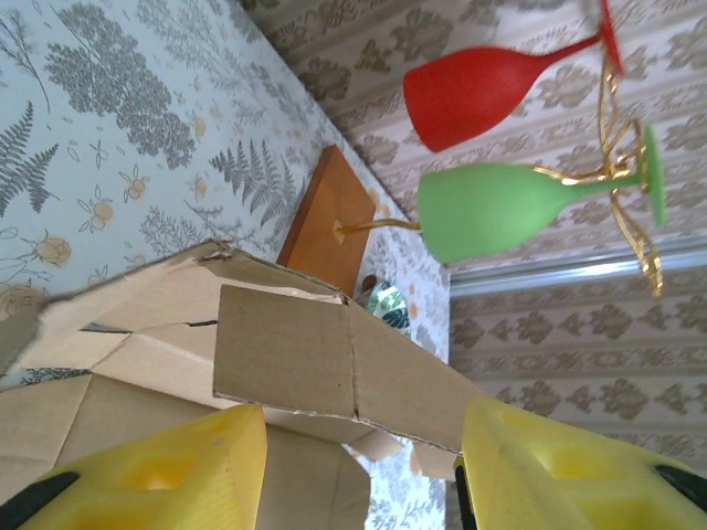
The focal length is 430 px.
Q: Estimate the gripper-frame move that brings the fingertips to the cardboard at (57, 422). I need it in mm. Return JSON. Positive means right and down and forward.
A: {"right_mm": -180, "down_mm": 122, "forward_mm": 117}
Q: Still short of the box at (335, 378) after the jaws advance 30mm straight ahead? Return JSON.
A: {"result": true}
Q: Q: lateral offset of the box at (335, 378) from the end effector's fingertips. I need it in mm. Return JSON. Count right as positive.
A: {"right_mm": -9}
